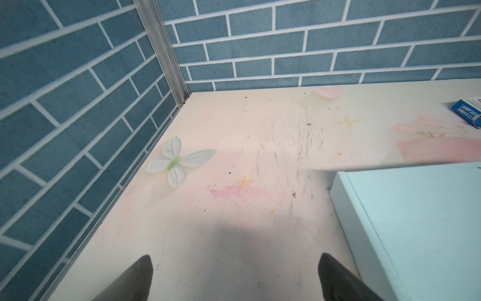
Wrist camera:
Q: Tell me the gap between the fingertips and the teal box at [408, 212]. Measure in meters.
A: 0.15 m
